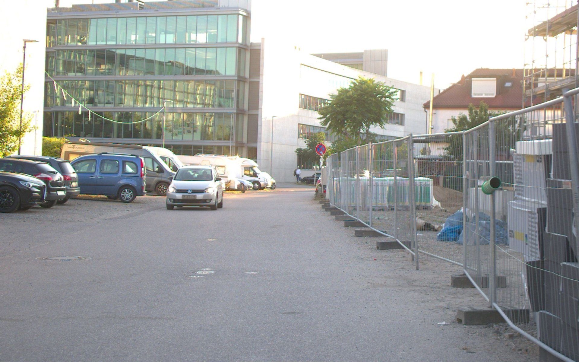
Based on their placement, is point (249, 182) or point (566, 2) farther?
point (249, 182)

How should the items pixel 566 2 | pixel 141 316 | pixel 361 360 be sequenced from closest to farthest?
1. pixel 361 360
2. pixel 141 316
3. pixel 566 2

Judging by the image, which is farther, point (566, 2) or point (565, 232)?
point (566, 2)

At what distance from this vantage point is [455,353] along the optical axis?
850 centimetres

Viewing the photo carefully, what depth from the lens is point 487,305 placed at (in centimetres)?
1150

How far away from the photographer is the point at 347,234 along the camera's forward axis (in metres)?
22.9

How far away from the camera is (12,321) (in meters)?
9.87

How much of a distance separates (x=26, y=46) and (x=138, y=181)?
30.5 ft

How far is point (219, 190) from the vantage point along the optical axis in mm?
36124

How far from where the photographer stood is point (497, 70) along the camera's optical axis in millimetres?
74864

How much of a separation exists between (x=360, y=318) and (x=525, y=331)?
1679 mm

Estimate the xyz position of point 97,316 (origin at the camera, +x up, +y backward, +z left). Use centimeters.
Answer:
(-138, -1032, 190)

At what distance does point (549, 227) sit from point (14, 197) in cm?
2247

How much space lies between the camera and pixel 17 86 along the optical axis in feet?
135

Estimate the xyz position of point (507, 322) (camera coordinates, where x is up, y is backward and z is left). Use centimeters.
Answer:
(-138, -987, -210)

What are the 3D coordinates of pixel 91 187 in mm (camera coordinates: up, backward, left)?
(-400, -39380, 7457)

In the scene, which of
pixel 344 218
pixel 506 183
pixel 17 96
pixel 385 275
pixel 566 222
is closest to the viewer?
pixel 566 222

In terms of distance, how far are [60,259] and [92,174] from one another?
23626 millimetres

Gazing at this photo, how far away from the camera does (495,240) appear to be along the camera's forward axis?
10.5 m

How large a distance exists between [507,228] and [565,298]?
2.19 meters

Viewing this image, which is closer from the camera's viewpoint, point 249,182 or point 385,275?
point 385,275

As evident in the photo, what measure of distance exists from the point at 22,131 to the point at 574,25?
70.0 ft

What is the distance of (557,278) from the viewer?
7.71 metres
